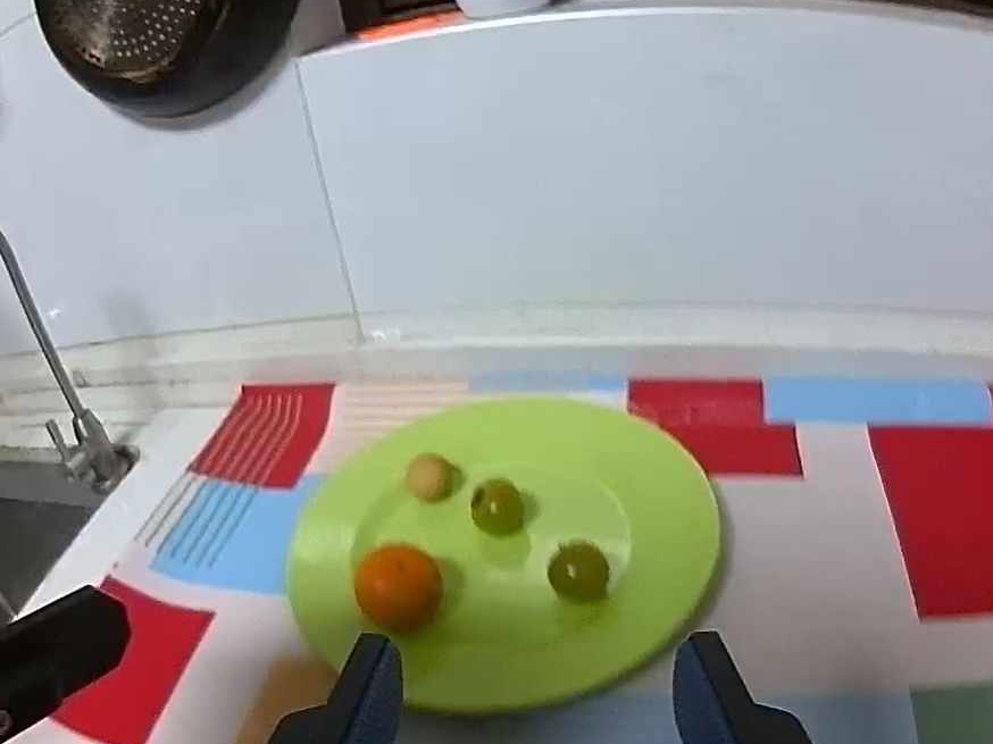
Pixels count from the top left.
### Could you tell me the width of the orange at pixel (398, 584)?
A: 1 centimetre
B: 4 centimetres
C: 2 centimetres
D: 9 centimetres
B: 4 centimetres

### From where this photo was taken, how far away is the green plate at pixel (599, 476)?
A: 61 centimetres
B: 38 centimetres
B: 38 centimetres

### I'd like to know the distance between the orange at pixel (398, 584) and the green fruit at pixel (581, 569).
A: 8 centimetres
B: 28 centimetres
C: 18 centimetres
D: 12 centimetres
A: 8 centimetres

